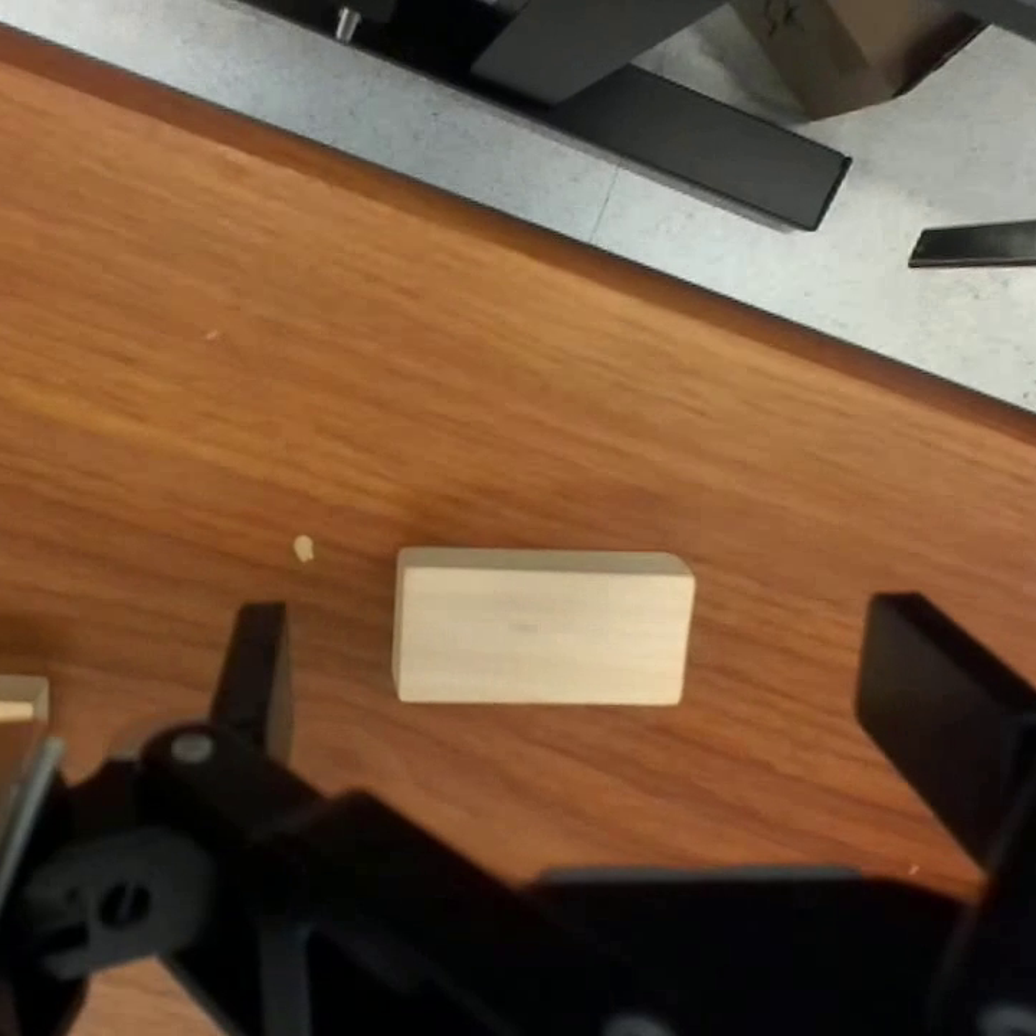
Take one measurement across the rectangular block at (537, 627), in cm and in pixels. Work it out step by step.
True size ≈ 5.7 cm
Endpoints: (393, 624), (689, 631)
Apparent size = √((689 − 393)² + (631 − 624)²) = 296 px
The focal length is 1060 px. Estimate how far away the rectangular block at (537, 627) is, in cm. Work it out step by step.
Depth = focal length × true size / apparent size = 1060 × 5.7 / 296 = 20.4 cm
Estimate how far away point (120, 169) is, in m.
0.20
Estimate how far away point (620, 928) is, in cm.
8.8
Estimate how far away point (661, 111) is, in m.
0.90
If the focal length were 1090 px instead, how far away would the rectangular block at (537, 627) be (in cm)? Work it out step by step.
Depth = focal length × true size / apparent size = 1090 × 5.7 / 296 = 21.0 cm
